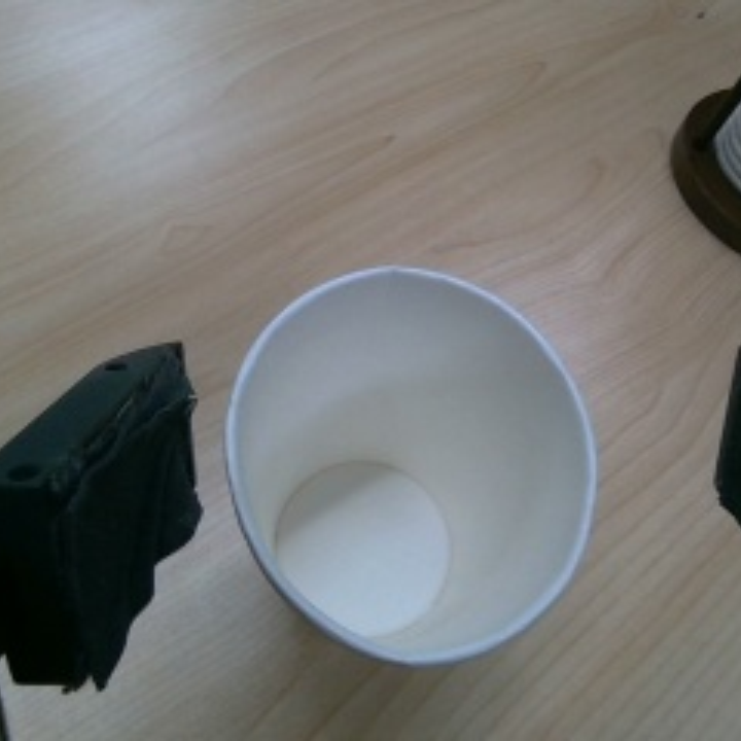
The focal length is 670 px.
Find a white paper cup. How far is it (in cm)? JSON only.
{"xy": [409, 433], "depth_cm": 19.3}
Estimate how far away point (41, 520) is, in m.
0.064
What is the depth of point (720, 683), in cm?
19.9
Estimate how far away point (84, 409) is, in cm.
7.7
